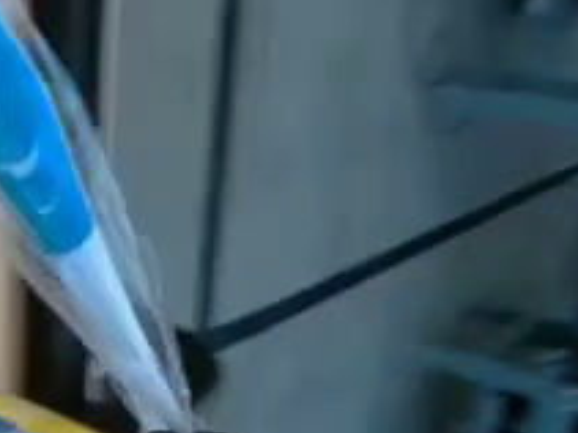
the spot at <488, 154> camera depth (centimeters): 372
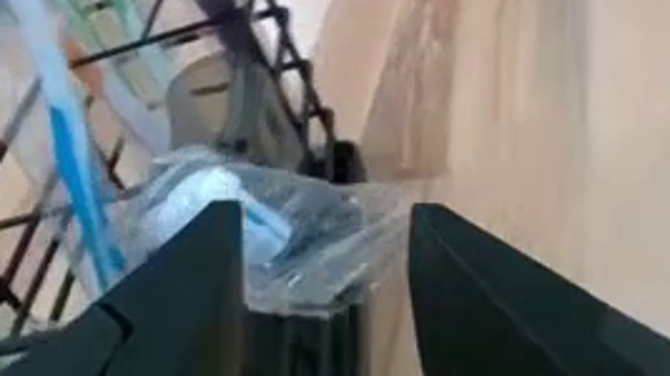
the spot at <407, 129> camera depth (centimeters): 33
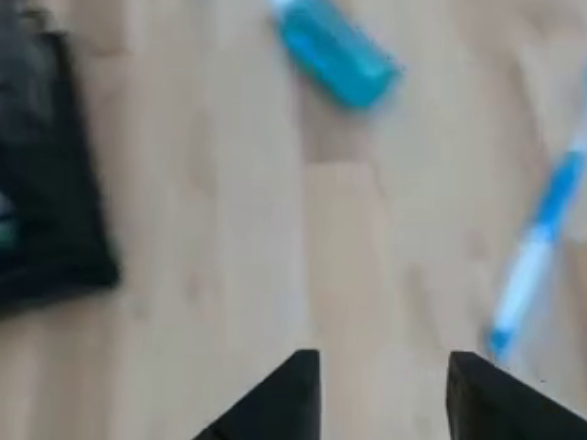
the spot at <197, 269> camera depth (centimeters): 31
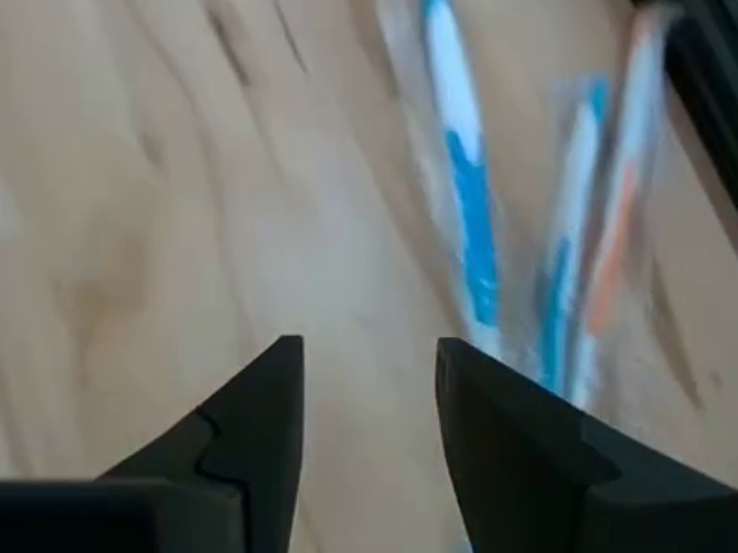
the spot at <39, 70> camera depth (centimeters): 18
